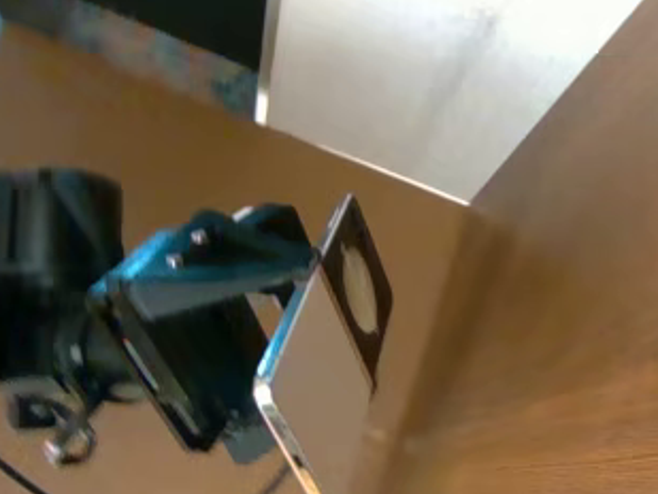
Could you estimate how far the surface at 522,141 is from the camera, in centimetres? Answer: 95.6 centimetres or so.
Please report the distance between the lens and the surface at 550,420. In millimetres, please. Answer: The depth is 496 millimetres.
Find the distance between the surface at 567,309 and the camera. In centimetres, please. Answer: Roughly 55.3 centimetres from the viewpoint.
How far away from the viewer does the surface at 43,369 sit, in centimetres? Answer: 38.1 centimetres or so.
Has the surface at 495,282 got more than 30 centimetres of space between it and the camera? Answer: Yes
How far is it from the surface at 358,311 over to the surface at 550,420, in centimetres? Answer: They're about 23.9 centimetres apart.
